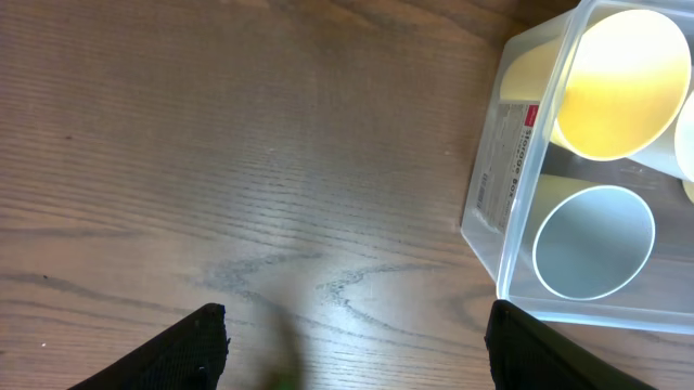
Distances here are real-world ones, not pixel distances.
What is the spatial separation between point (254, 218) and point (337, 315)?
0.380 ft

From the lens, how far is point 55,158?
26.1cm

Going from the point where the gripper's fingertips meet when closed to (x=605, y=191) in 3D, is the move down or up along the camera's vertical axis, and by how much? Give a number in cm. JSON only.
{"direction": "up", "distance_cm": 3.6}

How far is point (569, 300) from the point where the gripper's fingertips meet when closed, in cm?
19.3

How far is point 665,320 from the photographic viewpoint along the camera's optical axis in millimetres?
225

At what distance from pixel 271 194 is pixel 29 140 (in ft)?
0.589

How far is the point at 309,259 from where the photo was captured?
0.982 ft

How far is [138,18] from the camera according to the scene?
9.44 inches

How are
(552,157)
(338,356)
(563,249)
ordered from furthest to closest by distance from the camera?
(338,356)
(552,157)
(563,249)

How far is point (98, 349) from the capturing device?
0.309 metres

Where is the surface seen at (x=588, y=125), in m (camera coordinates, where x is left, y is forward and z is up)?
(-0.152, 0.223, 0.045)

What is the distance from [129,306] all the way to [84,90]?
0.582 ft

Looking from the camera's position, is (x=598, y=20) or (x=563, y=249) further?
(x=563, y=249)

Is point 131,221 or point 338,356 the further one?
point 338,356

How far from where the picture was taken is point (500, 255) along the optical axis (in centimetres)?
20.6

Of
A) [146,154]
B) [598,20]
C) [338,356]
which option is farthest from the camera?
[338,356]

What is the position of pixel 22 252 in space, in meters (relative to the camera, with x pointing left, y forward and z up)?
(0.263, 0.280, -0.046)

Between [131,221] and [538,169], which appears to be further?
[131,221]

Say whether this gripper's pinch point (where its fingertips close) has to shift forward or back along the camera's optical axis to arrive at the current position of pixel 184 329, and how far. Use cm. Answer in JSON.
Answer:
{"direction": "back", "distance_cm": 2.3}

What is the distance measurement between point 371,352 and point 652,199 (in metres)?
0.285

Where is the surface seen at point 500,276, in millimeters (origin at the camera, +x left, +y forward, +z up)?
(-89, 206, -48)

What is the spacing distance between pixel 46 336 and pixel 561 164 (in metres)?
0.462

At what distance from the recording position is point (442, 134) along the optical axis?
0.278m

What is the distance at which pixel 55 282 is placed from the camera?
289 millimetres

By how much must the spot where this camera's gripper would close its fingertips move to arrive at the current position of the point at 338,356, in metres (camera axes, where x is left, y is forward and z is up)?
(0.009, 0.234, -0.118)

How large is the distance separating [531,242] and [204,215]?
235 millimetres

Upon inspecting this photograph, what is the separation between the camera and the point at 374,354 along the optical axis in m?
0.331
